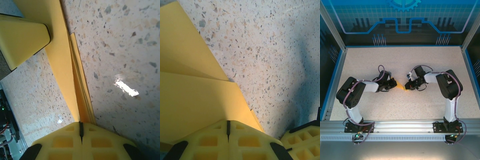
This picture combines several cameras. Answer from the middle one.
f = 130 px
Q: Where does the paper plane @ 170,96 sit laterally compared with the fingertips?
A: Left: 3.0 cm
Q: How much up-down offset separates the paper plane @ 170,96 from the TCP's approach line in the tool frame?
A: Up: 3.5 cm
